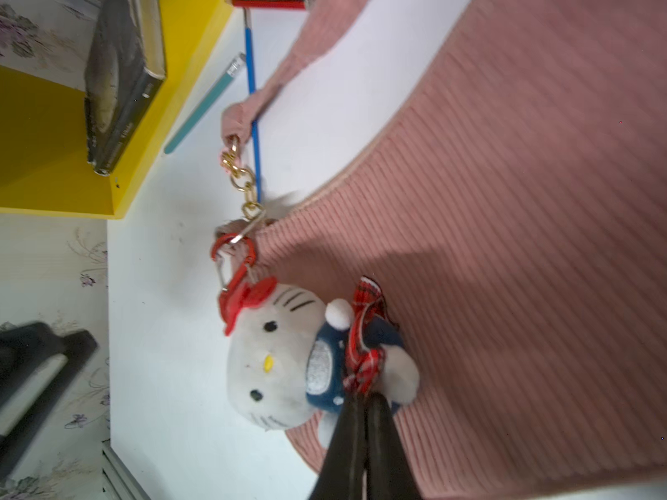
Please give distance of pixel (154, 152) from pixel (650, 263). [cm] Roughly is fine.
41 cm
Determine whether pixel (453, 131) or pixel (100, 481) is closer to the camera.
pixel (453, 131)
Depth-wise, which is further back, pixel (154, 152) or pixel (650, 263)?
pixel (154, 152)
